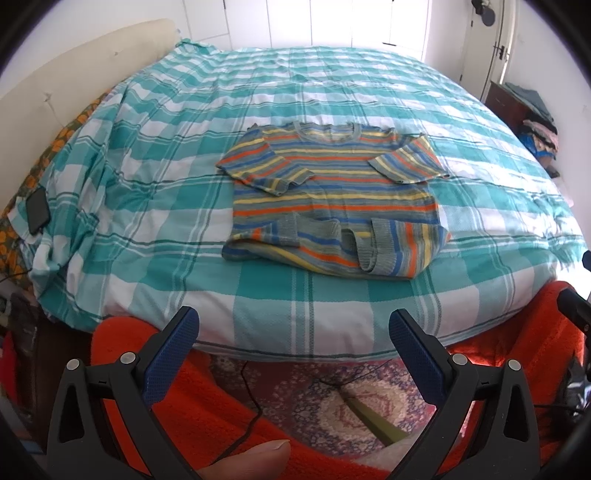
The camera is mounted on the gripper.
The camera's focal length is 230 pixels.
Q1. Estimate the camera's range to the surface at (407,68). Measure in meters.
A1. It's 0.857 m away.

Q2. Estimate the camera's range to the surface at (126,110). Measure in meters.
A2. It's 0.453 m away.

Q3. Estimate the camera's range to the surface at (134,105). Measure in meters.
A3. It's 0.483 m away.

